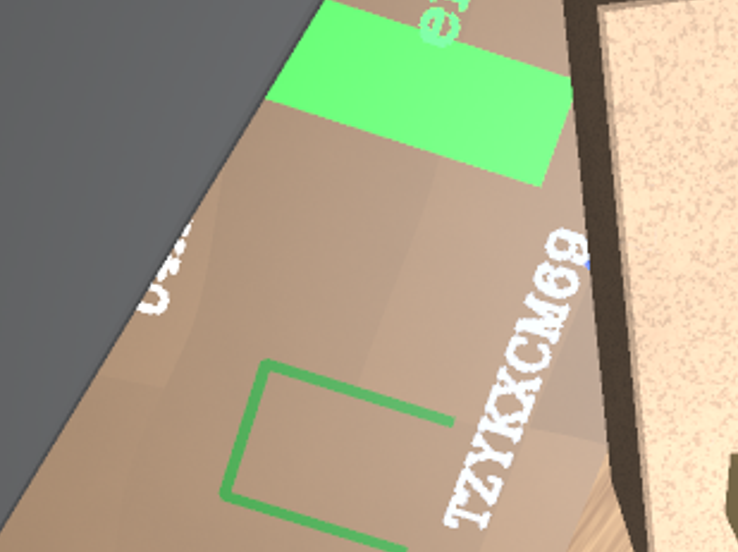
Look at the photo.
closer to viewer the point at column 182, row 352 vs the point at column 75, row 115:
point at column 75, row 115
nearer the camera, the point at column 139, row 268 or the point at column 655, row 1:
point at column 655, row 1
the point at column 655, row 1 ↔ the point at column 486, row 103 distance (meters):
0.052
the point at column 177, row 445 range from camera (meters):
0.224
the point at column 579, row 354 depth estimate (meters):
0.216
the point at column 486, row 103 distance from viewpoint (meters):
0.203
